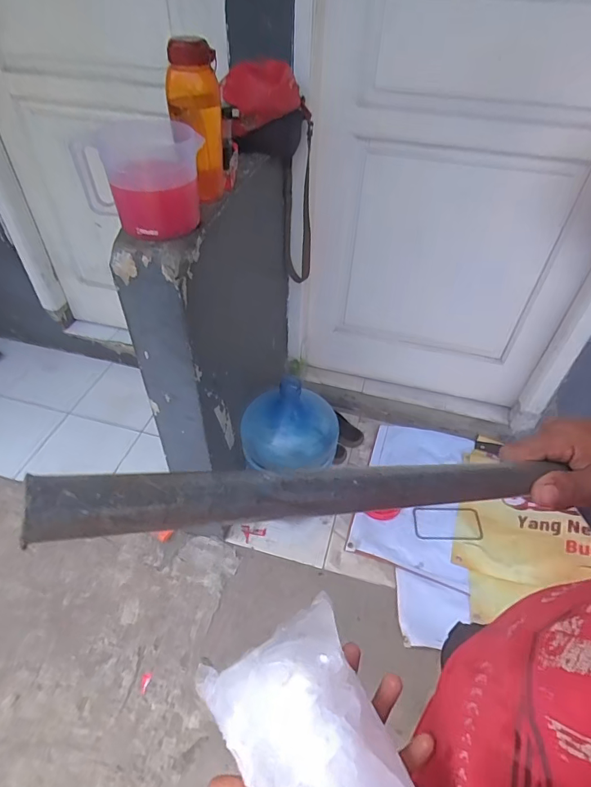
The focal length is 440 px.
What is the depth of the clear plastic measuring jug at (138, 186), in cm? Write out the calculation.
Edge pixels: (72, 146), (201, 146)
Real span ~ 20.6 cm
Span in pixels = 201 - 72 = 129 px
Depth = focal length * real span / span in pixels = 440 * 20.6 / 129 = 70.3 cm
